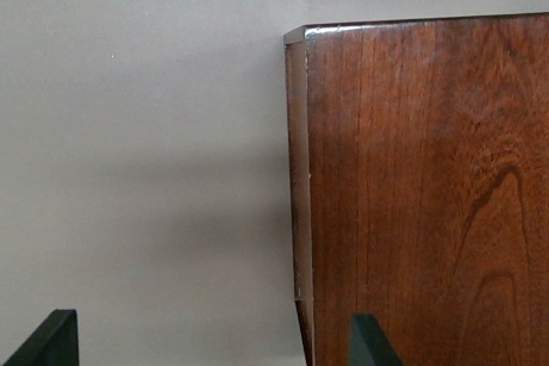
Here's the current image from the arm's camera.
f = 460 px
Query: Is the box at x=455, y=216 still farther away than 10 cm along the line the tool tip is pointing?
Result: Yes.
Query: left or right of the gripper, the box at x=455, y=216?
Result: Right.
